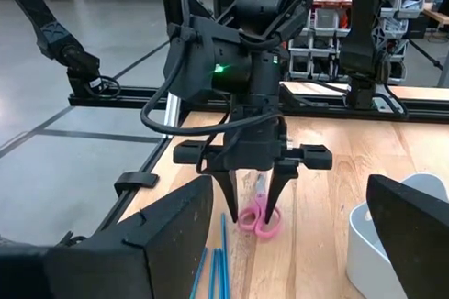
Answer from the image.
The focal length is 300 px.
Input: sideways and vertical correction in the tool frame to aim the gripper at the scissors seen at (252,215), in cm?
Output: 2.3 centimetres to the left; 18.2 centimetres down.
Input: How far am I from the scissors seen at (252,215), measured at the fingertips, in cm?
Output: 29.8 centimetres.
